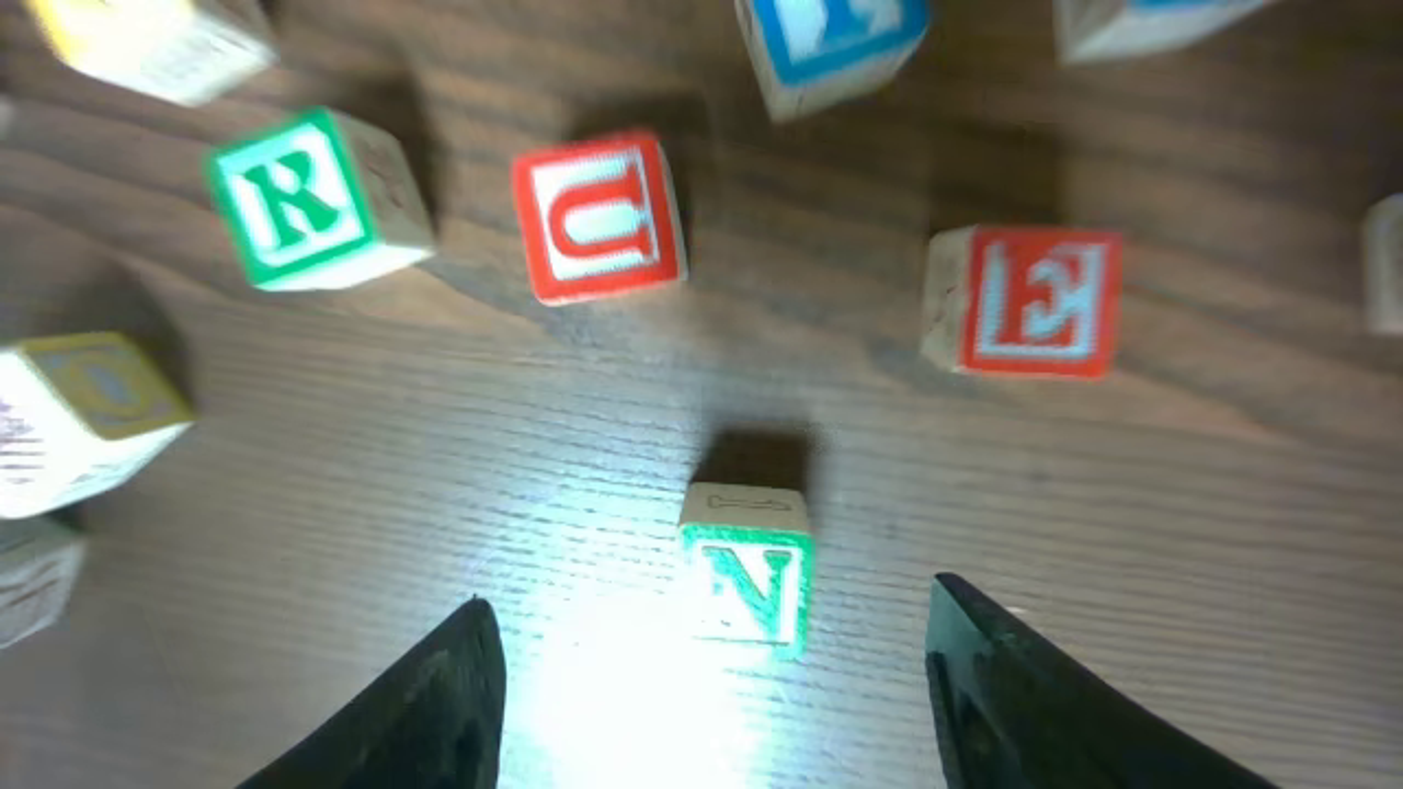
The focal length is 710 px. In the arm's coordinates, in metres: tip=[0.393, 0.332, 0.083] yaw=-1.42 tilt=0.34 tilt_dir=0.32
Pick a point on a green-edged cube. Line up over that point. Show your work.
Green-edged cube: at (748, 540)
Where the gripper would land: (711, 527)
Offset right in the picture ≈ 0.008 m
Offset up in the picture ≈ -0.003 m
Picture right, in the arm's axes = (cos(yaw), sin(yaw)) = (cos(-1.42), sin(-1.42)) = (0.150, -0.989)
Picture up, in the arm's axes = (-sin(yaw), cos(yaw)) = (0.989, 0.150)
Move = offset right · picture right + offset up · picture up = 0.008 · (0.150, -0.989) + (-0.003) · (0.989, 0.150) = (-0.002, -0.008) m
Goal = tip + move = (0.393, 0.332) + (-0.002, -0.008) = (0.391, 0.324) m
Length of the move = √((-0.002)² + (-0.008)²) = 0.008 m
Lined up already (within 0.02 m)? 0.008 < 0.02, so yes
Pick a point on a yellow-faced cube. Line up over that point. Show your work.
Yellow-faced cube: at (178, 51)
Where the gripper would land: (711, 527)
Offset right in the picture ≈ -0.116 m
Offset up in the picture ≈ 0.102 m
Picture right, in the arm's axes = (cos(yaw), sin(yaw)) = (cos(-1.42), sin(-1.42)) = (0.150, -0.989)
Picture up, in the arm's axes = (-sin(yaw), cos(yaw)) = (0.989, 0.150)
Move = offset right · picture right + offset up · picture up = -0.116 · (0.150, -0.989) + 0.102 · (0.989, 0.150) = (0.083, 0.130) m
Goal = tip + move = (0.393, 0.332) + (0.083, 0.130) = (0.476, 0.462) m
Length of the move = √(0.083² + 0.130²) = 0.154 m
Lined up already (within 0.02 m)? 0.154 ≥ 0.02, so no
